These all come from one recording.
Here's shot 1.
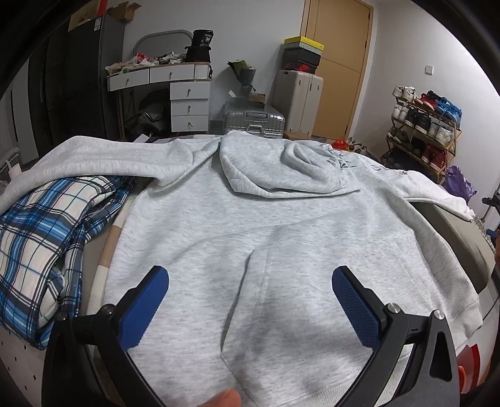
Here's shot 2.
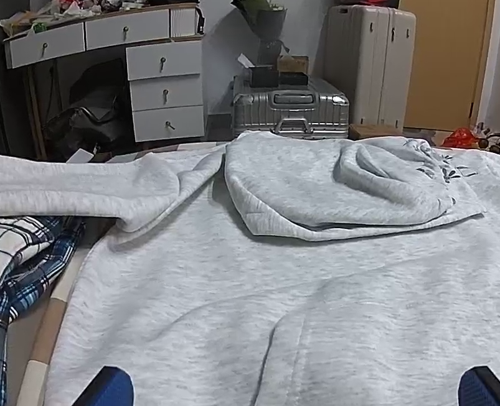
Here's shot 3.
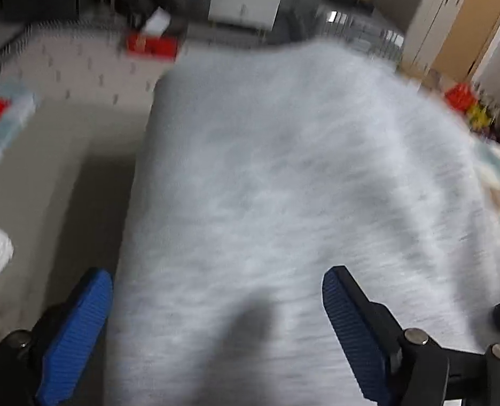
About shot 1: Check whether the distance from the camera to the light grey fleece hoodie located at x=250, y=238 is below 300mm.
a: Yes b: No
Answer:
a: Yes
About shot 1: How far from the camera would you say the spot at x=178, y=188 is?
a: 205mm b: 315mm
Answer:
b: 315mm
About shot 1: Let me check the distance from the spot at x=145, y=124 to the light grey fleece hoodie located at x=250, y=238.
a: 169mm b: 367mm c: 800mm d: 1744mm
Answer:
d: 1744mm
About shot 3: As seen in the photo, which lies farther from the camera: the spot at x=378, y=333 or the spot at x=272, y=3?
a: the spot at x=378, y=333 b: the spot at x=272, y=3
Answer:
b: the spot at x=272, y=3
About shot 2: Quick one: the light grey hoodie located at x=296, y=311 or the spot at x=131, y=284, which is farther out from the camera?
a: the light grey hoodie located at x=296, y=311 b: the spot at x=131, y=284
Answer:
b: the spot at x=131, y=284
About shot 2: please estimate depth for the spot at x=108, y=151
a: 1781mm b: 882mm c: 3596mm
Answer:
a: 1781mm
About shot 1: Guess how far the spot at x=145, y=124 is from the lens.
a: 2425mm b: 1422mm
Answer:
b: 1422mm
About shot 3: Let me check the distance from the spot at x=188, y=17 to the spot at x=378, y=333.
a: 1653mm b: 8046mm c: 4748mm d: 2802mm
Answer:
a: 1653mm
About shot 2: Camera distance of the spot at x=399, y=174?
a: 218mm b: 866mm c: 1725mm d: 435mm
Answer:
d: 435mm
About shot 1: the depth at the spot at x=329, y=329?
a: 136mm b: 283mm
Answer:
a: 136mm
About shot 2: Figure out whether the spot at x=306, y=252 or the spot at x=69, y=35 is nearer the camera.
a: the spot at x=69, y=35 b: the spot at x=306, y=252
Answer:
b: the spot at x=306, y=252
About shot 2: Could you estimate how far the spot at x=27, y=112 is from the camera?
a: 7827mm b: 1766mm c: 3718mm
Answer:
b: 1766mm
